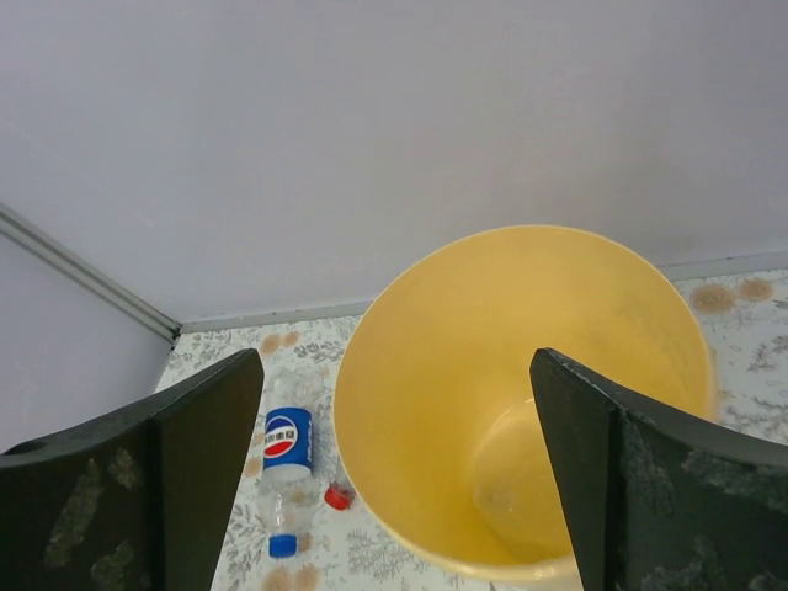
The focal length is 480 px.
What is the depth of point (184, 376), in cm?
83.2
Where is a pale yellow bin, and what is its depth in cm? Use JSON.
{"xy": [445, 454], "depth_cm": 46.9}
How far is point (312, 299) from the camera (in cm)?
77.4
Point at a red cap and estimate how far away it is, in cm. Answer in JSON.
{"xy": [337, 498], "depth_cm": 54.4}
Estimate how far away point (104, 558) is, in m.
0.074
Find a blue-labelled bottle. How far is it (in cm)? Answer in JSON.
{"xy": [288, 485], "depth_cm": 60.1}
